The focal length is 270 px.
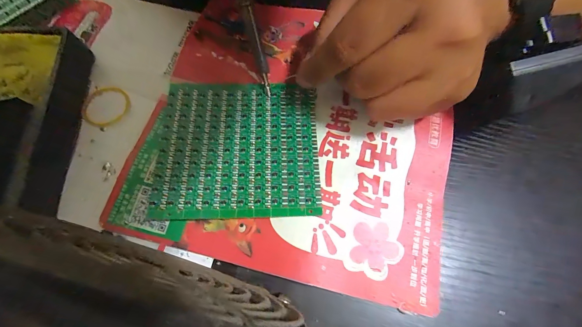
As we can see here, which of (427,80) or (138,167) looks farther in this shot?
(138,167)

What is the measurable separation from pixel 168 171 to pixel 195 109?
0.150ft

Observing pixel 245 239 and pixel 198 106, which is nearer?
pixel 245 239

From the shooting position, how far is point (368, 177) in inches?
6.92

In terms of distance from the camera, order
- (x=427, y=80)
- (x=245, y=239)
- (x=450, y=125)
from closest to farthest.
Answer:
(x=427, y=80), (x=245, y=239), (x=450, y=125)

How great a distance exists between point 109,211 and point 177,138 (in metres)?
0.058

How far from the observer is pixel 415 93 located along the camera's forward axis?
0.144m

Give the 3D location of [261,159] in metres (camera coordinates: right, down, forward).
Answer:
(-0.019, -0.003, 0.174)

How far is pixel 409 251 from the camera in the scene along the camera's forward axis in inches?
6.40

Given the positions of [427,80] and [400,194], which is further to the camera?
[400,194]

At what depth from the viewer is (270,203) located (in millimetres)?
163

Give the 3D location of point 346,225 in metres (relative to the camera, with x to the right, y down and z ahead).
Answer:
(0.033, 0.037, 0.163)

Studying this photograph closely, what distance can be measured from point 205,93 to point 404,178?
0.477 feet

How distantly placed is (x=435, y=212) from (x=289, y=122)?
10.9 cm

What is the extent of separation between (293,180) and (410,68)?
8.7 centimetres

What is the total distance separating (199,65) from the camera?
0.198 m

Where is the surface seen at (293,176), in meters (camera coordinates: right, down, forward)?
(0.001, 0.008, 0.169)

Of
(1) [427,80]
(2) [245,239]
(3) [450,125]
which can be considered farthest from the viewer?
(3) [450,125]

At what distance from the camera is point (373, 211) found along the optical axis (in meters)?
0.170

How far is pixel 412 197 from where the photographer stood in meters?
0.174

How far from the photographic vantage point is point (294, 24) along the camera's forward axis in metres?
0.217

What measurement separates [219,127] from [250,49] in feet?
0.231

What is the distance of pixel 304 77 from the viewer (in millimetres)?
168
